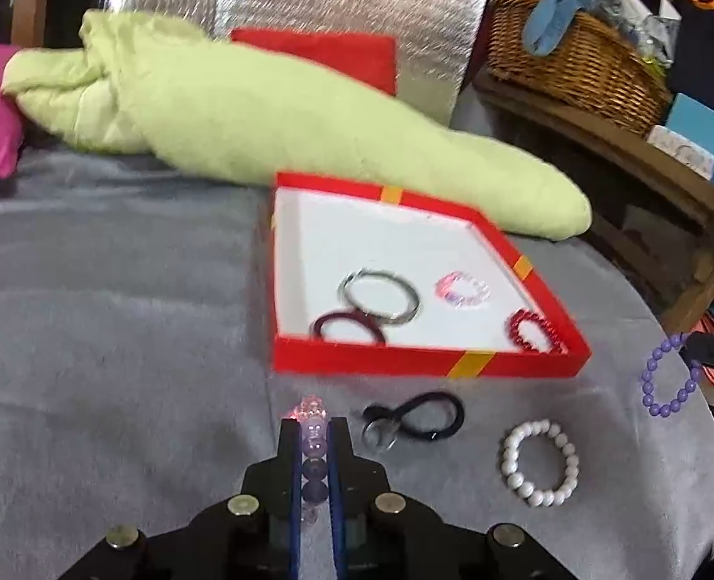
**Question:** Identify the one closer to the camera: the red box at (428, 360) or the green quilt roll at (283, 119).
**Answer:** red box

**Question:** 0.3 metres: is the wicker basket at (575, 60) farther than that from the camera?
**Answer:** Yes

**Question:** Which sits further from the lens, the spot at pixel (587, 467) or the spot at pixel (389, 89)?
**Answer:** spot at pixel (389, 89)

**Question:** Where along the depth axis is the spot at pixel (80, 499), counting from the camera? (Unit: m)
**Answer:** 0.128

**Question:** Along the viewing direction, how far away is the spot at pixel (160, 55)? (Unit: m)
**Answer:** 0.353

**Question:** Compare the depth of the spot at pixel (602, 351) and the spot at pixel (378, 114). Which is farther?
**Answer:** spot at pixel (378, 114)

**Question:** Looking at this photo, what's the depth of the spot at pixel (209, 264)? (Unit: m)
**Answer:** 0.305

